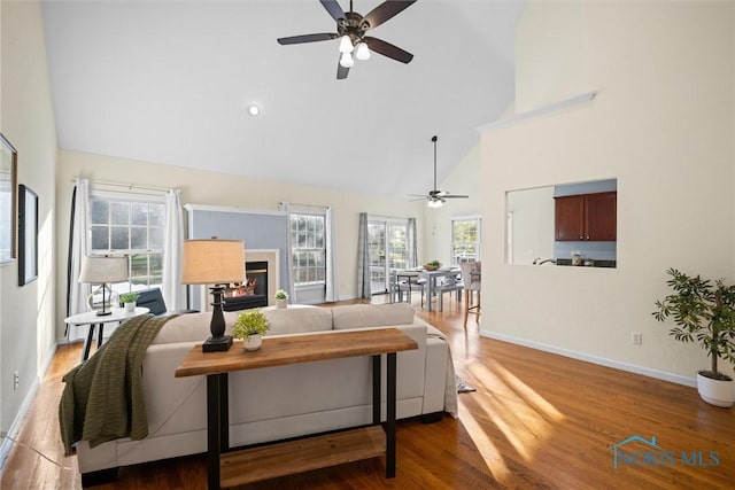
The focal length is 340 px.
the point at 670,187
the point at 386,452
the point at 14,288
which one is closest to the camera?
the point at 386,452

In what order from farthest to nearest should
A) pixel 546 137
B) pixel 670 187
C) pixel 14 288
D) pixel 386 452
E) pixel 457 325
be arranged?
pixel 457 325 > pixel 546 137 > pixel 670 187 > pixel 14 288 > pixel 386 452

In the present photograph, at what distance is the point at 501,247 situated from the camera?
4461 mm

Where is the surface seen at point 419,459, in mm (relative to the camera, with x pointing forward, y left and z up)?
(2004, -311, -1279)

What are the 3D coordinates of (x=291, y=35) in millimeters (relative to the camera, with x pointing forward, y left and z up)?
(4168, 946, 2604)

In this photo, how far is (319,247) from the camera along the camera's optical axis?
724cm

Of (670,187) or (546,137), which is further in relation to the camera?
(546,137)

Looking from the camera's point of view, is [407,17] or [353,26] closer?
[353,26]

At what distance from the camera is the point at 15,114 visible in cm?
234

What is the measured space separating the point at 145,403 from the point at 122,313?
5.53ft

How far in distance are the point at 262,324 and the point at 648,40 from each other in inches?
169

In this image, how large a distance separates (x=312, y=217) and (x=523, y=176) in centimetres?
425

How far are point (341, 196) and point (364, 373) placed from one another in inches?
222

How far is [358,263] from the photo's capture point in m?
7.77

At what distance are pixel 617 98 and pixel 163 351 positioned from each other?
178 inches

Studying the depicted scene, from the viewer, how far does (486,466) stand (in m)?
1.94

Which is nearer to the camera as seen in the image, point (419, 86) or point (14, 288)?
point (14, 288)

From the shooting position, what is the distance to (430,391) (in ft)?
7.87

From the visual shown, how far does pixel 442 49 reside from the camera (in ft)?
16.9

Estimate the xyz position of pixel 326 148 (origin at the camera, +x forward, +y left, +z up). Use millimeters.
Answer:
(6090, 738, 1746)

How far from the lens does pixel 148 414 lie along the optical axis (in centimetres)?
184

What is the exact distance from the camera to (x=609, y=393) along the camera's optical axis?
289 cm

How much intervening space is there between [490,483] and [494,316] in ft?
9.61
